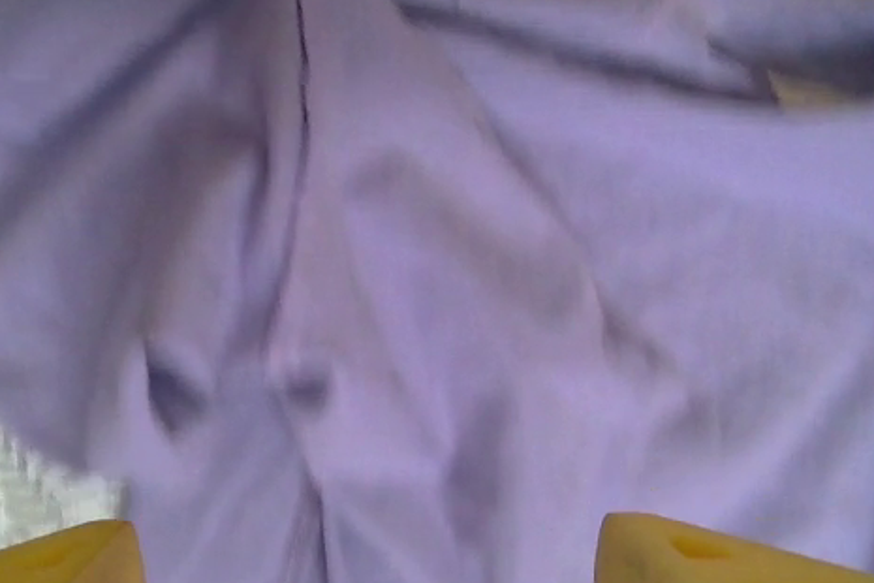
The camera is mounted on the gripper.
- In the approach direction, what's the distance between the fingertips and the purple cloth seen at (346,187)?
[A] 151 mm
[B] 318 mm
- A
